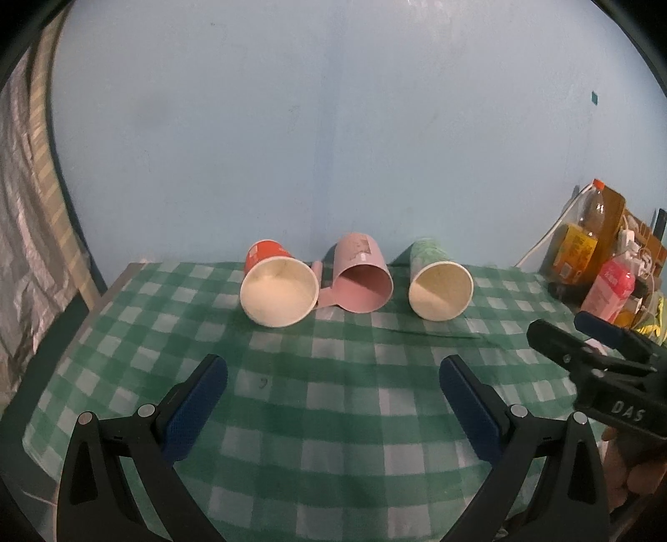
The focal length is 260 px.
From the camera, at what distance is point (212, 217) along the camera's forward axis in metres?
0.361

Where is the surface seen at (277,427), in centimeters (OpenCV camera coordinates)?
(-4.7, 12.7, 19.3)

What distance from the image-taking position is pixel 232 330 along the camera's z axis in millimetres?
279

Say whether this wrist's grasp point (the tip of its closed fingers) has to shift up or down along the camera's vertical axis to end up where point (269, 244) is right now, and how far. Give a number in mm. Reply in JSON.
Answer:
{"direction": "up", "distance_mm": 83}

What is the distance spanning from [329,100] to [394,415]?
14.78 inches

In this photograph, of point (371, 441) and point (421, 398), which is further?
point (421, 398)

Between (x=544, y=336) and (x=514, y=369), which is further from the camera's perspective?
(x=514, y=369)

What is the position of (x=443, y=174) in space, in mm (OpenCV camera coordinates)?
(172, -163, 344)

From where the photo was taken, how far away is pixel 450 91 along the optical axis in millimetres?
266

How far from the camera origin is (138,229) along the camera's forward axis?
35.3 cm

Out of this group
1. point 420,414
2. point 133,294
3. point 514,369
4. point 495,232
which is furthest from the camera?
point 495,232

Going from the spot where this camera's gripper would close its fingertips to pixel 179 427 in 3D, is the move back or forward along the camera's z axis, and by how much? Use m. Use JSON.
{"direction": "back", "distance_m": 0.070}

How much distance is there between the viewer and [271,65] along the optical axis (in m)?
0.242

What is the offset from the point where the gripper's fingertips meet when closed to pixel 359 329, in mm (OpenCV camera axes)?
(33, 24, 171)

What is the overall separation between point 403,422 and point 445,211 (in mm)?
324

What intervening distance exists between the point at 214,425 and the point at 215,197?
30.7 centimetres

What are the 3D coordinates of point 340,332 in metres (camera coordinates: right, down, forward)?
(0.011, 0.061, 0.297)

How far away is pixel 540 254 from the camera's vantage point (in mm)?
436

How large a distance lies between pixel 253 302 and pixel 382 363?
6.14 inches

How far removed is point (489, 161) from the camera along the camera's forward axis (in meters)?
0.329

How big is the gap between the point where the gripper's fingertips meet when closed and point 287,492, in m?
0.133

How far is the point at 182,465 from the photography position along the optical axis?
144 millimetres

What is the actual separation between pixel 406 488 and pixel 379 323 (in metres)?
0.200

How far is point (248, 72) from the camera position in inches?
9.58

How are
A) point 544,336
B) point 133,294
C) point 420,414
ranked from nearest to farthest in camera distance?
point 544,336, point 420,414, point 133,294

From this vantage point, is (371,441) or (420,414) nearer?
(371,441)

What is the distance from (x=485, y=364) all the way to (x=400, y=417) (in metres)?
0.137
